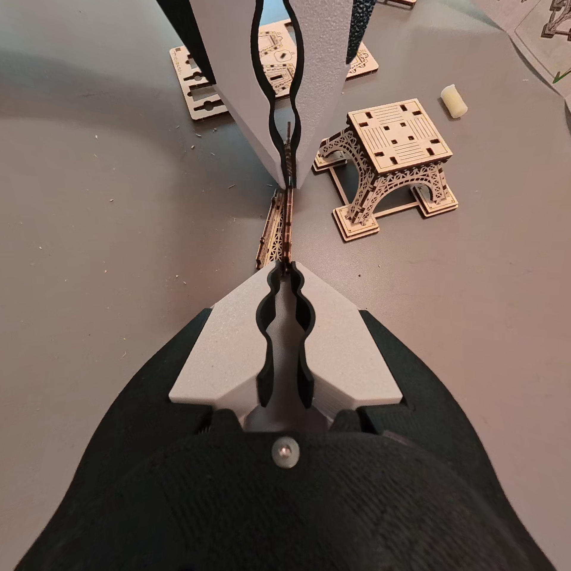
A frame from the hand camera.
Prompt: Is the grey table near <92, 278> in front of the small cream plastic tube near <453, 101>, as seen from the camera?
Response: Yes

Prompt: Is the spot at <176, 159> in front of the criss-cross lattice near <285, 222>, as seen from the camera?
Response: No

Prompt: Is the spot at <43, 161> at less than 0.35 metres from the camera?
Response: Yes

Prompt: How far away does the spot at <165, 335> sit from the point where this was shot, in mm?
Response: 147 millimetres from the camera.

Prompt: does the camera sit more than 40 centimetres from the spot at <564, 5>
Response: No

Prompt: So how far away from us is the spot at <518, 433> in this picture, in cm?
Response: The depth is 12.9 centimetres.

